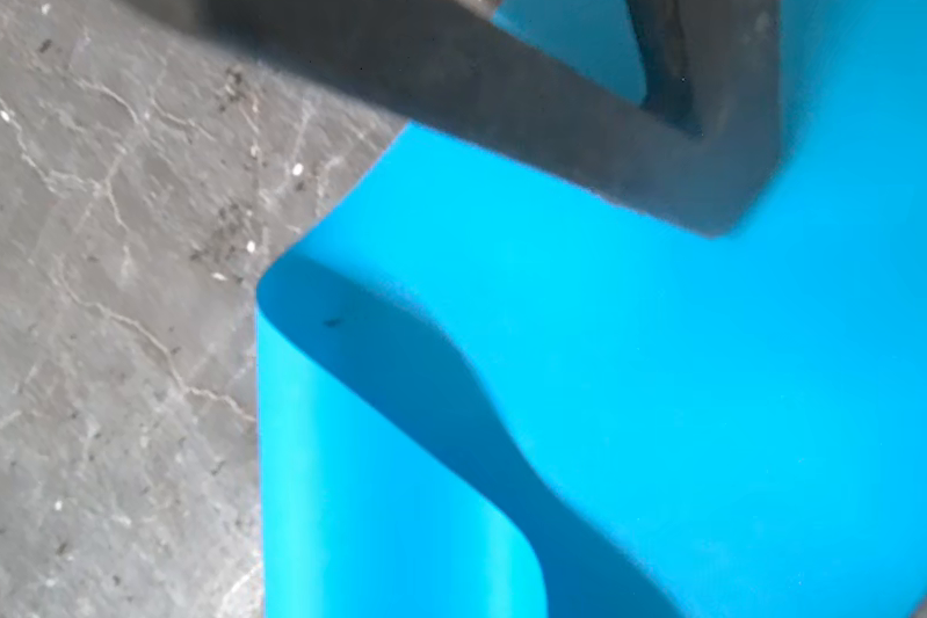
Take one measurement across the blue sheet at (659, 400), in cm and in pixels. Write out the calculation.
Physical size ≈ 9.6 cm
Edges: (375, 169), (913, 607)
Size in the image = sqrt((913 - 375)^2 + (607 - 169)^2) = 694 px
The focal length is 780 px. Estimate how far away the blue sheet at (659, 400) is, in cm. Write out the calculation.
Depth = focal length * physical size / size in the image = 780 * 9.6 / 694 = 10.8 cm
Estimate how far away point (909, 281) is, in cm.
9.9
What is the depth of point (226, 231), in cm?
13.6
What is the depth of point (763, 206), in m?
0.105
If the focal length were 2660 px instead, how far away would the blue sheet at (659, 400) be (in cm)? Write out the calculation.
Depth = focal length * physical size / size in the image = 2660 * 9.6 / 694 = 36.8 cm
